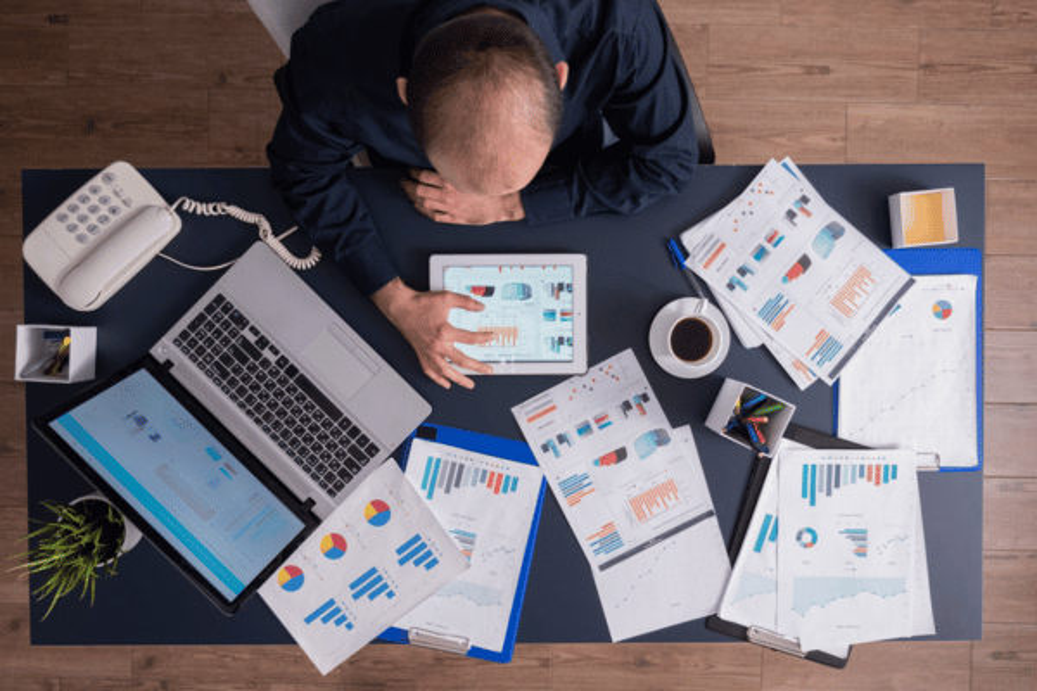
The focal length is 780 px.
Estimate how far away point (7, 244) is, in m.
1.776
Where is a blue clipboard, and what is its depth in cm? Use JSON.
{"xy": [496, 451], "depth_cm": 120.3}
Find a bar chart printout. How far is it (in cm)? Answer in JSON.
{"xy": [477, 534], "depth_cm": 120.3}
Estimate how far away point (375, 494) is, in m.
1.189
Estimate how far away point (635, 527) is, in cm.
120.0
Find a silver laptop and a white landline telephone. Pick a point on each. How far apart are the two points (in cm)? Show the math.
Silver laptop: at (292, 380), depth ≈ 119.1 cm
White landline telephone: at (120, 237), depth ≈ 114.2 cm
Difference in the image plane ≈ 31.9 cm
Depth difference = 119.1 - 114.2 = 4.9 cm
Total distance = √(difference in the image plane² + depth difference²) = √(31.9² + 4.9²) = 32.3 cm
